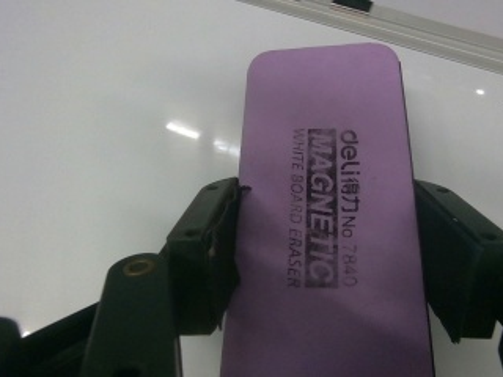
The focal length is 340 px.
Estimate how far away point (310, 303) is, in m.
0.079
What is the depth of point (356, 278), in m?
0.079
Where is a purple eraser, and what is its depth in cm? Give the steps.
Pixel: (327, 316)
Edges: (241, 210), (414, 210)
Size in the image = 414 - 241 = 173 px
Physical size ≈ 4.3 cm
Depth = focal length × physical size / size in the image = 340 × 4.3 / 173 = 8.5 cm
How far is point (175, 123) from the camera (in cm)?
14.4
